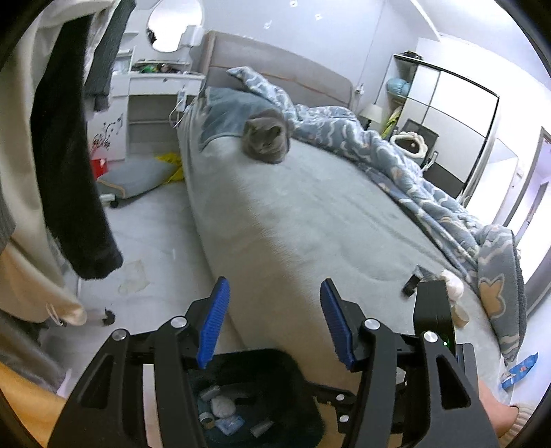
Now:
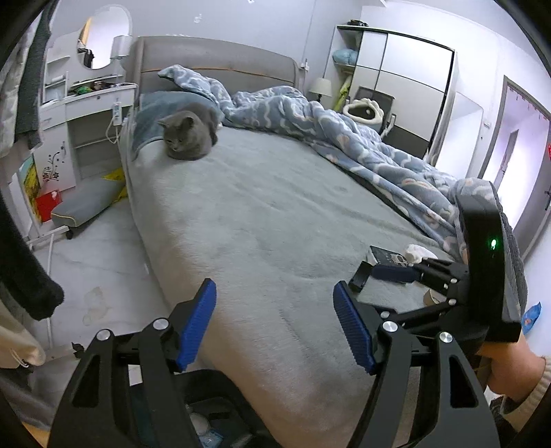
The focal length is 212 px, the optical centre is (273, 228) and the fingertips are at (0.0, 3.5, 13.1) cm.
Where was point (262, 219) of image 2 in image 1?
[340, 228]
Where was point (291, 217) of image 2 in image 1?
[360, 231]
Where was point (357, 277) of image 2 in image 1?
[411, 285]
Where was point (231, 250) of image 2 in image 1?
[320, 249]
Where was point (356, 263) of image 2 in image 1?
[407, 275]
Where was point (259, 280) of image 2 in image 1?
[343, 274]
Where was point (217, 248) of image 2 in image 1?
[308, 244]
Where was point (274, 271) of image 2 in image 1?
[354, 270]
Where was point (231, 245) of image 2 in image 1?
[320, 245]
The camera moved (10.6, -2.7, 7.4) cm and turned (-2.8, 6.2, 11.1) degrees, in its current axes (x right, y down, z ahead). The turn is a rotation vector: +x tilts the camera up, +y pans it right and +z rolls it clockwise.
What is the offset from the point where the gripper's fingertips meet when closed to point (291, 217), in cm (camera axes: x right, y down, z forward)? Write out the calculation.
In image 1: (360, 231)
Lens distortion: too large to triangulate
Depth by eye ≈ 37.1 cm
Right of the camera = (x - centre x) × depth / focal length = (291 - 273) × 37.1 / 212 = 3.2 cm
Down from the camera = (y - centre y) × depth / focal length = (217 - 228) × 37.1 / 212 = -1.9 cm
From the fingertips = (right, down, depth) - fingertips = (3.2, -1.9, 37.1) - (0.0, 3.5, 13.1) = (3.2, -5.4, 24.0) cm
Would closing now pinch that exact spot? no
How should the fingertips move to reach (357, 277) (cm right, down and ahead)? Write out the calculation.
In image 1: (411, 285)
Lens distortion: too large to triangulate
Depth by eye ≈ 27.1 cm
Right of the camera ≈ 11.6 cm
Down from the camera ≈ 6.7 cm
From the fingertips = (right, down, depth) - fingertips = (11.6, 6.7, 27.1) - (0.0, 3.5, 13.1) = (11.6, 3.2, 14.0) cm
Would closing now pinch that exact spot? no
